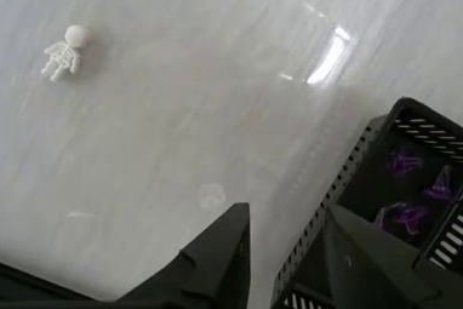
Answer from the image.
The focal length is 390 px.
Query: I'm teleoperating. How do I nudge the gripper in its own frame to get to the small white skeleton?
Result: left: 119 mm / up: 32 mm / forward: 133 mm
